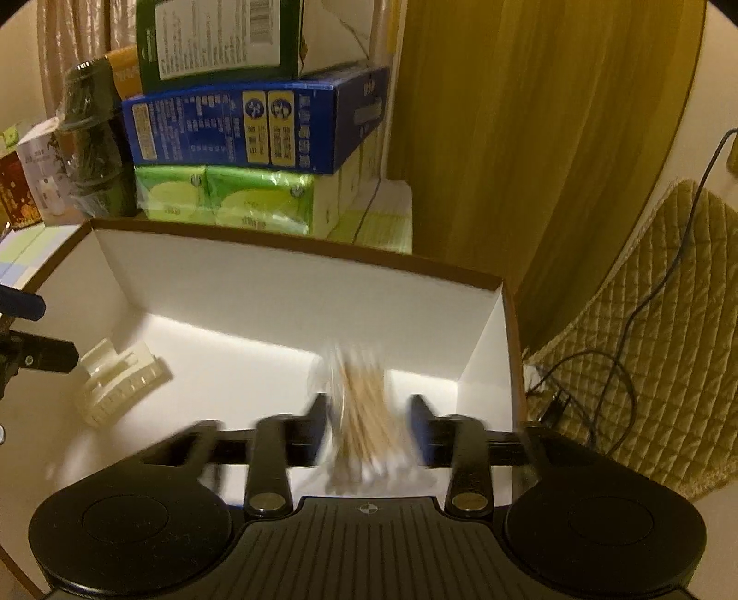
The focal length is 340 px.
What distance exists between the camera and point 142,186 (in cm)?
35.2

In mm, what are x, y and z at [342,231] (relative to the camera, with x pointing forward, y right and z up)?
(406, -30, 107)

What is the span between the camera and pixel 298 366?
27.8 centimetres

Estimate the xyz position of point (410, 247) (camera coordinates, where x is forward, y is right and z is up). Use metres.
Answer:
(0.399, 0.051, 0.086)

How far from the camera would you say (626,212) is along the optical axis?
49.8 cm

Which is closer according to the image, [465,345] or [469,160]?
[465,345]

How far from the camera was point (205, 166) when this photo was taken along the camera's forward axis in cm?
32.2

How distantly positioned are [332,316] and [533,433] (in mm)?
181

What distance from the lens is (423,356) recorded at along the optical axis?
25.9 cm

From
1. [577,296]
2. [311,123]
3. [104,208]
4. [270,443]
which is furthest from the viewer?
[577,296]

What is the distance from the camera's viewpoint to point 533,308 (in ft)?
2.31

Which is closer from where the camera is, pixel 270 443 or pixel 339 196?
pixel 270 443

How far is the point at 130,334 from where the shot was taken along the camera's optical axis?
282 millimetres

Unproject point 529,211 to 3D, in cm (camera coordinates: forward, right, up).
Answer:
(53.4, 28.3, 19.0)

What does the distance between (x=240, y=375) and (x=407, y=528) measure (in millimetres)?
244

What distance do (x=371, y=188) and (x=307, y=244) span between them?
313 millimetres

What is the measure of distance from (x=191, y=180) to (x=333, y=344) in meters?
0.25

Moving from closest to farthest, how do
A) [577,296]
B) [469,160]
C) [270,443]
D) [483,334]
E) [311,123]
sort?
[270,443] < [483,334] < [311,123] < [469,160] < [577,296]

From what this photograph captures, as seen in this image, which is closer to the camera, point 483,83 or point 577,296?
point 483,83

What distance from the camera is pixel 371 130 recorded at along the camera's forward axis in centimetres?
39.0

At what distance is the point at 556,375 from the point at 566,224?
0.30m

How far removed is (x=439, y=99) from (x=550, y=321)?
0.56 meters

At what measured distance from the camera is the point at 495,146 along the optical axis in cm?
45.6
